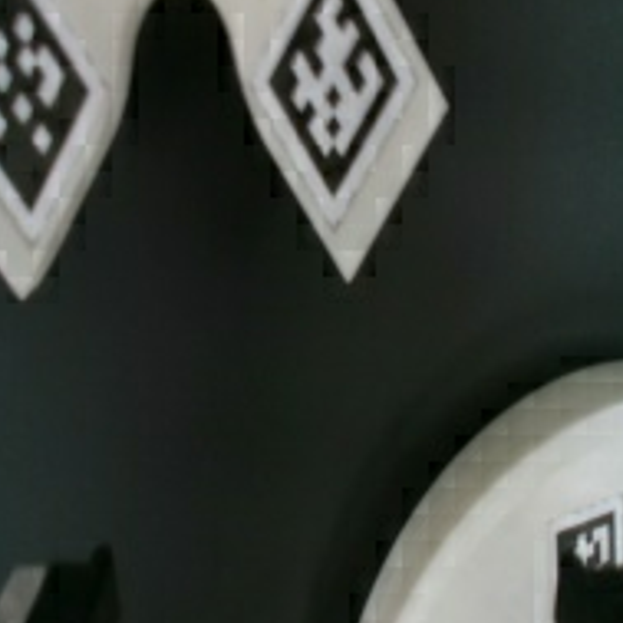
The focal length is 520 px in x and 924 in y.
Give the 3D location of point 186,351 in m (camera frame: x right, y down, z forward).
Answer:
(-0.038, 0.007, 0.155)

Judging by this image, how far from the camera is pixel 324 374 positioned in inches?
6.32

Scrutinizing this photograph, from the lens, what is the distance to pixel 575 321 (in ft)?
0.545

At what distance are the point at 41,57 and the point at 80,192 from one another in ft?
0.055

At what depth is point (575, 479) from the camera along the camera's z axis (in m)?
0.167

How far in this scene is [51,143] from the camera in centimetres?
10.8

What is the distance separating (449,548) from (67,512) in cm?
11.6

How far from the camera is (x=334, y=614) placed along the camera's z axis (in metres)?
0.172

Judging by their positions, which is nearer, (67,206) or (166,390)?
(67,206)

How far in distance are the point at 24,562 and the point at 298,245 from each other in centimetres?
10.1

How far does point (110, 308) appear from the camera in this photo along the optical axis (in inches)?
5.97

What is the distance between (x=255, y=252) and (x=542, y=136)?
0.087 meters

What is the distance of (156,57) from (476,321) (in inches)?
4.10

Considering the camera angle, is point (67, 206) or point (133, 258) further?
point (133, 258)

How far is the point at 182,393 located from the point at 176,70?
0.175ft

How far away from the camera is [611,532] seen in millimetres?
171

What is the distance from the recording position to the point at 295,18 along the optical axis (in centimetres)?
10.8

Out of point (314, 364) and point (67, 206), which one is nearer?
point (67, 206)

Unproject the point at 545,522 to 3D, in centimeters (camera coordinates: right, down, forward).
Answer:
(7.5, 3.8, 16.9)

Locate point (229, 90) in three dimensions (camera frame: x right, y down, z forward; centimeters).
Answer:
(-2.3, -3.5, 14.6)

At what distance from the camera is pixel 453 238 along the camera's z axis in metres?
0.159
